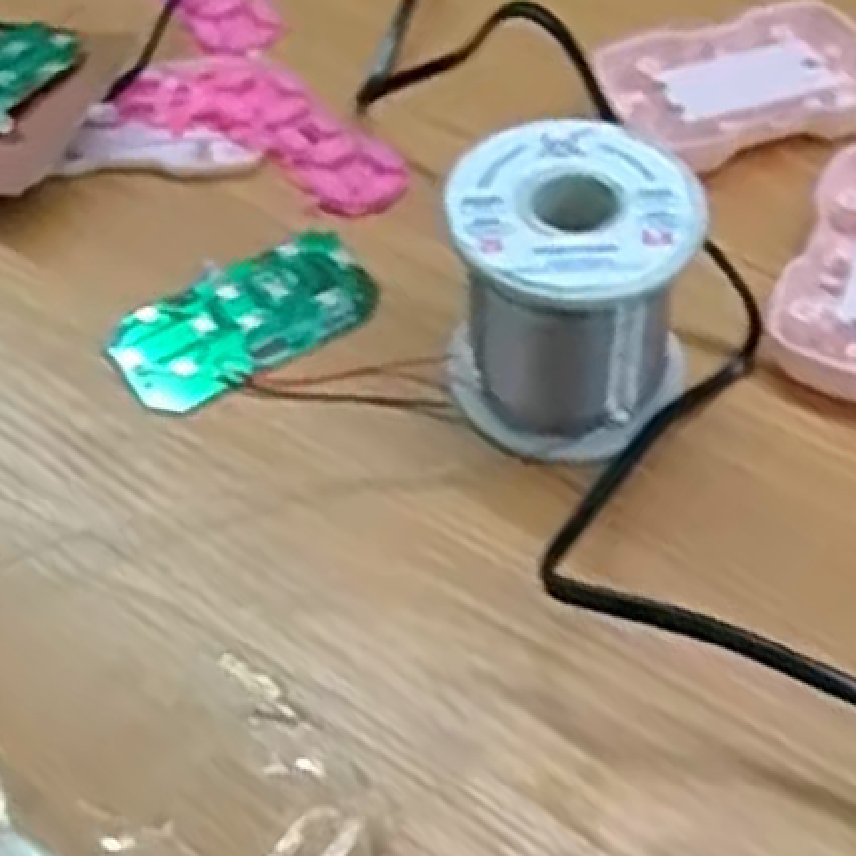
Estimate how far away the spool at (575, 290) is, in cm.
38.1
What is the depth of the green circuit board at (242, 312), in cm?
41.8
